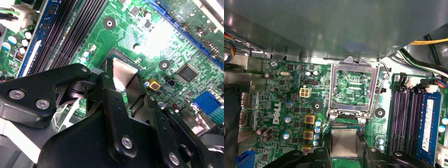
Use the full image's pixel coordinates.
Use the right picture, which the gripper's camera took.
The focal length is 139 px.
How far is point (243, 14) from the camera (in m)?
0.07
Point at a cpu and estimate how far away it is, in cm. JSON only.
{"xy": [343, 142], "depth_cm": 15.5}
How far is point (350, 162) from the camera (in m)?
0.16
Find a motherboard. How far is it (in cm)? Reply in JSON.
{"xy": [294, 104], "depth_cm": 16.3}
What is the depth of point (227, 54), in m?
0.13
